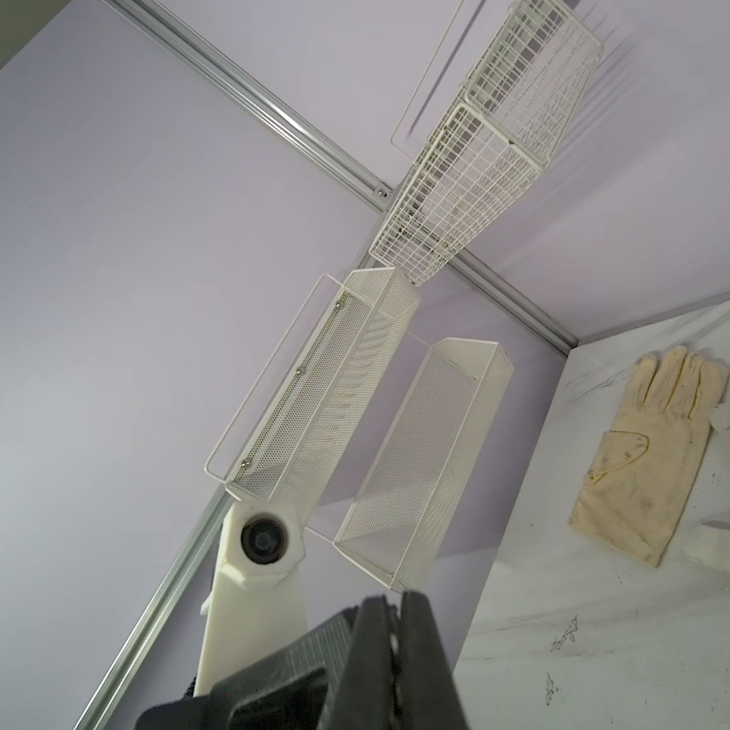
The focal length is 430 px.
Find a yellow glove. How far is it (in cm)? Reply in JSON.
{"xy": [649, 455], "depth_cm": 50.7}
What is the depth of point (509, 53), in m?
0.424
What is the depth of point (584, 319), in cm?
75.8
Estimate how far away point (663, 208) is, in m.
0.516
